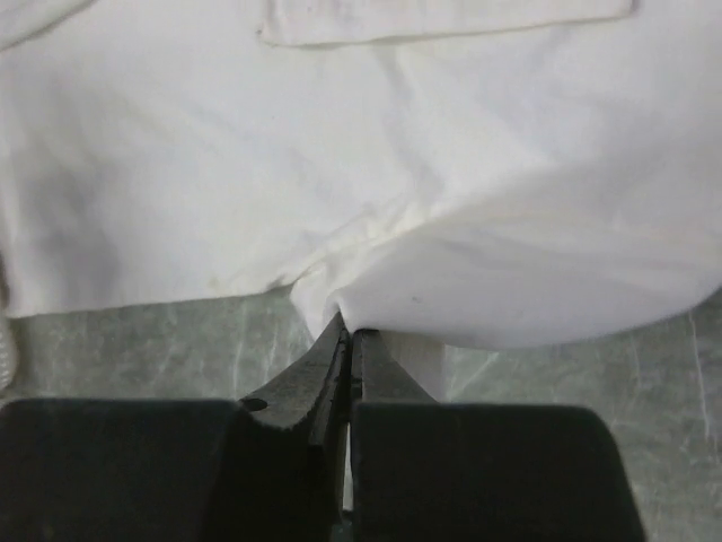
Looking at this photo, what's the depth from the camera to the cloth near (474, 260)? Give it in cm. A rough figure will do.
19 centimetres
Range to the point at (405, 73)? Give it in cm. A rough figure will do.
22 centimetres
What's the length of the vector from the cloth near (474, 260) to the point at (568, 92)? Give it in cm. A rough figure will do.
8 centimetres
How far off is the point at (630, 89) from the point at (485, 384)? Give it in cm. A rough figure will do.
15 centimetres
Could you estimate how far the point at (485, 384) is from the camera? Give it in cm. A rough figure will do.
23 centimetres
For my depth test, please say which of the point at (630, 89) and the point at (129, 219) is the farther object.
the point at (129, 219)
